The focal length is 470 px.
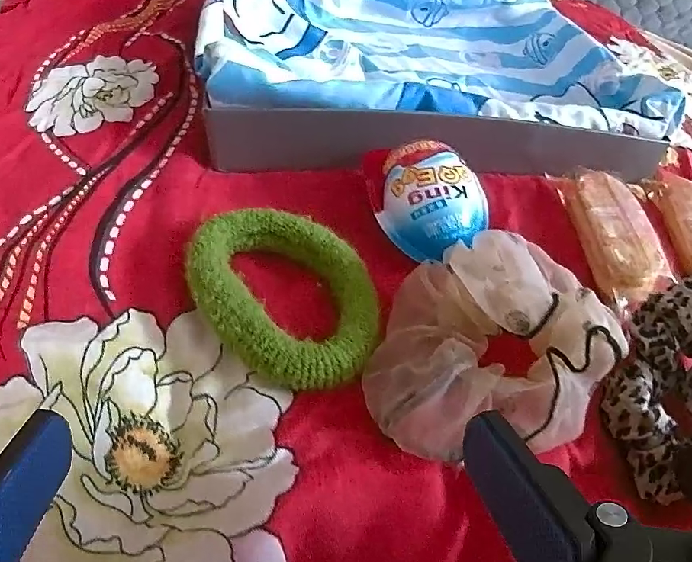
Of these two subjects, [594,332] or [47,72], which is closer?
[594,332]

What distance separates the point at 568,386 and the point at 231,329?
12.0 cm

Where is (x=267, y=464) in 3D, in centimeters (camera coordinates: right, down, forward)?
(-2.5, 6.1, 14.7)

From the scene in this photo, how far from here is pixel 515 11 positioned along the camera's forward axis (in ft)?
1.196

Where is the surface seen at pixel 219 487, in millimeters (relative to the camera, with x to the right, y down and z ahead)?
(-39, 66, 137)

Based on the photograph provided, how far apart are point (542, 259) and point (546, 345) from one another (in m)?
0.040

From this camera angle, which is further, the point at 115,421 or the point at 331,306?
the point at 331,306

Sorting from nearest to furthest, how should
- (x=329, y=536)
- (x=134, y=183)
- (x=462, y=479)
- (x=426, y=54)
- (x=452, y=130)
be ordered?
1. (x=329, y=536)
2. (x=462, y=479)
3. (x=134, y=183)
4. (x=452, y=130)
5. (x=426, y=54)

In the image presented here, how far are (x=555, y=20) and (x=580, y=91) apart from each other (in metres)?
0.099

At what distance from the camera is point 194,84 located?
0.273 metres

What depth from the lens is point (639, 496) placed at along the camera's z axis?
0.150 m

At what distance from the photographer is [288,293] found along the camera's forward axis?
0.192 meters

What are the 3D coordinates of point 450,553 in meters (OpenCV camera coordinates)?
(0.037, 0.088, 0.134)

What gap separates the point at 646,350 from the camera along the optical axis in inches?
6.65

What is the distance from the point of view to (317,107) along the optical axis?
0.703 ft

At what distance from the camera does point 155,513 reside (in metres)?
0.137

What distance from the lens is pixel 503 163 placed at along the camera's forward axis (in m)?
0.257

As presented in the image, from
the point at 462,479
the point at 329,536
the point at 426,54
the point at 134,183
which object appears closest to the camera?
the point at 329,536

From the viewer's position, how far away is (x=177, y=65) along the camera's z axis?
0.920 ft

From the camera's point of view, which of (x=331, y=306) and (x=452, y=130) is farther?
(x=452, y=130)

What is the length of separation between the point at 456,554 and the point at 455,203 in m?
0.134

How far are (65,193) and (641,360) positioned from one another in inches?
10.84

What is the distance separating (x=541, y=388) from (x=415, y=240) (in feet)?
0.273
